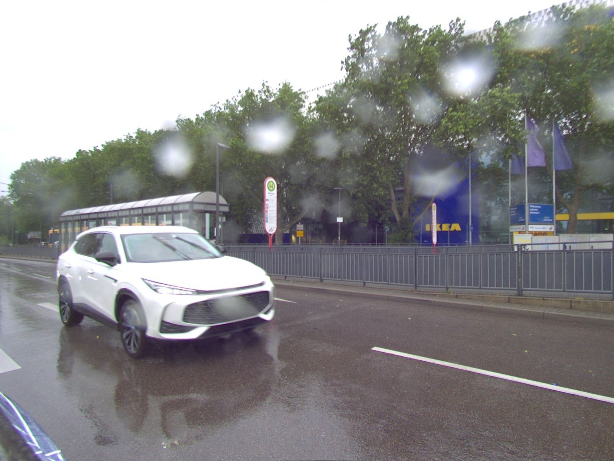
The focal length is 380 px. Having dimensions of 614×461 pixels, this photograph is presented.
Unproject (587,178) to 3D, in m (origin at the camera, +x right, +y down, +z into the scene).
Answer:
(21.72, -3.91, 28.60)

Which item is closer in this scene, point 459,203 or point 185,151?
point 185,151

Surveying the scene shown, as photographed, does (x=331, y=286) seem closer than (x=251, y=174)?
Yes

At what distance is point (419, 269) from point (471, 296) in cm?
128

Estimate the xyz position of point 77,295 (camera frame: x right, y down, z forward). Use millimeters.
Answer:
(-3569, 980, 6156)

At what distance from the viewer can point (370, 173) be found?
1473 inches

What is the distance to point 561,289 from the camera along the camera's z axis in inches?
258

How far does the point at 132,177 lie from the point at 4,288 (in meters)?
47.0

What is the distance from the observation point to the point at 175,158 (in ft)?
145

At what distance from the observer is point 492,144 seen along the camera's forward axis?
89.8 feet

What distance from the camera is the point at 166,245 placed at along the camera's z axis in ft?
24.2

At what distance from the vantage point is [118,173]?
198 ft

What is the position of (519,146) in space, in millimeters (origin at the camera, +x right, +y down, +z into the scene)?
(17833, -6847, 31246)

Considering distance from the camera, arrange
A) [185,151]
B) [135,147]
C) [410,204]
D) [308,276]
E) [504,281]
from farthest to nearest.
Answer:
[135,147], [185,151], [410,204], [308,276], [504,281]

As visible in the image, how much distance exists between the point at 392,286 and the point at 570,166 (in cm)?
2774

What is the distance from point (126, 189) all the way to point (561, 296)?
201ft

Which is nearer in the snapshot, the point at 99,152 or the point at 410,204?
the point at 410,204

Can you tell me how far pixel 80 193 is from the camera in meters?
64.2

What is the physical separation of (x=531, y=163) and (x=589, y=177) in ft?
39.6

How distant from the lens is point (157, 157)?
2139 inches

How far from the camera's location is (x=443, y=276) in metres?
8.04

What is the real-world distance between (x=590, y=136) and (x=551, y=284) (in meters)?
29.3

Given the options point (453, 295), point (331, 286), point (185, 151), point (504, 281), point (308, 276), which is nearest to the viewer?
point (504, 281)
